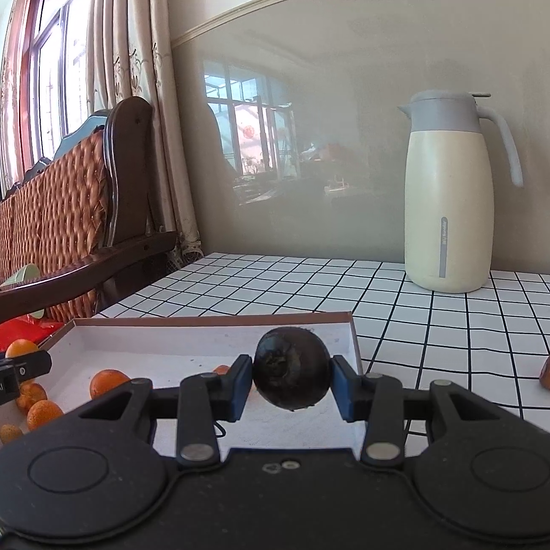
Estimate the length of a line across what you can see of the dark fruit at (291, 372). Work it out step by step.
True span ≈ 3.7 cm
Endpoints: (291, 327), (291, 410)
Span in the image = 410 − 327 = 83 px
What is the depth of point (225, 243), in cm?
72.1
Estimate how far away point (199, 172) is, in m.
0.680
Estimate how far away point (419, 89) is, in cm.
41.7
